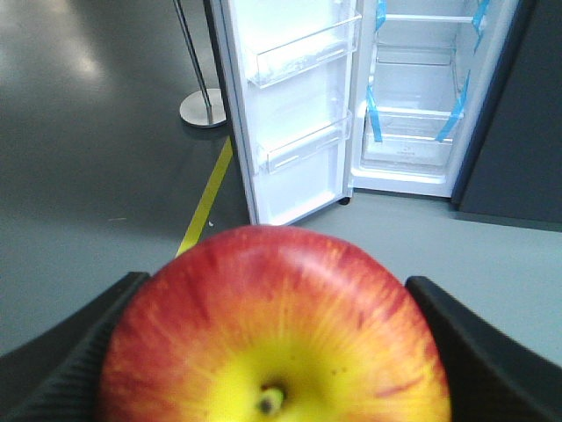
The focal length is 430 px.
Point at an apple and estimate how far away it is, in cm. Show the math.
Pixel: (276, 335)
Edges: (118, 323), (426, 323)
Size in the image = 426 − 118 = 308 px
True size ≈ 6.3 cm
Depth = focal length × true size ÷ size in the image = 430 × 6.3 ÷ 308 = 8.8 cm
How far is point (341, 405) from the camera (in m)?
0.08
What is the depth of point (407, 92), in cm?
166.1
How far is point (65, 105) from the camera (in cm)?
214.1
